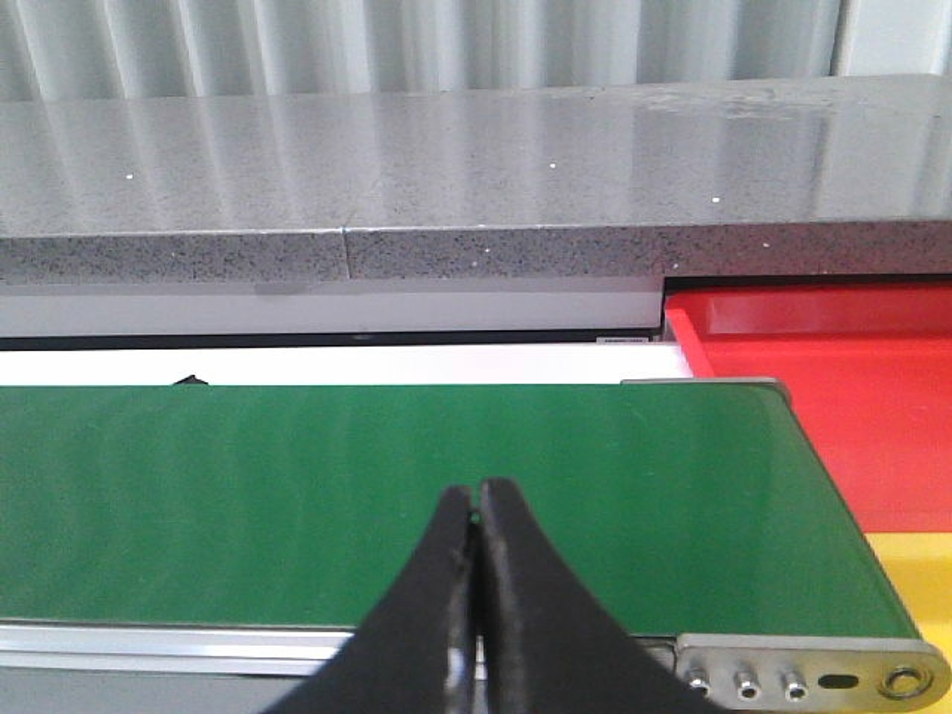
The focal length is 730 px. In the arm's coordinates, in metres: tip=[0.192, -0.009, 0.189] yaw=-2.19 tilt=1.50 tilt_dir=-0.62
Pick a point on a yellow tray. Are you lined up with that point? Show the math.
Yellow tray: pixel (920, 573)
Spot straight below the gripper: below the picture
Gap right in the picture ≈ 0.175 m
Gap up in the picture ≈ 0.146 m
Picture right, in the arm's axes = (cos(yaw), sin(yaw)) = (cos(-2.19), sin(-2.19)) = (-0.580, -0.814)
Picture up, in the arm's axes = (-sin(yaw), cos(yaw)) = (0.814, -0.580)
Move = gap right * picture right + gap up * picture up = 0.175 * (-0.580, -0.814) + 0.146 * (0.814, -0.580) = (0.017, -0.227) m
New position = tip + move = (0.192, -0.009) + (0.017, -0.227) = (0.209, -0.236) m
Distance to move = sqrt(0.017^2 + (-0.227)^2) = 0.228 m
Lined up (within 0.02 m)? 0.228 >= 0.02, so no
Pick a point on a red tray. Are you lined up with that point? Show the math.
Red tray: pixel (833, 372)
Spot straight below the gripper: below the picture
Gap right in the picture ≈ 0.231 m
Gap up in the picture ≈ 0.349 m
Picture right, in the arm's axes = (cos(yaw), sin(yaw)) = (cos(-2.19), sin(-2.19)) = (-0.580, -0.814)
Picture up, in the arm's axes = (-sin(yaw), cos(yaw)) = (0.814, -0.580)
Move = gap right * picture right + gap up * picture up = 0.231 * (-0.580, -0.814) + 0.349 * (0.814, -0.580) = (0.150, -0.390) m
New position = tip + move = (0.192, -0.009) + (0.150, -0.390) = (0.342, -0.399) m
Distance to move = sqrt(0.150^2 + (-0.390)^2) = 0.418 m
Lined up (within 0.02 m)? 0.418 >= 0.02, so no
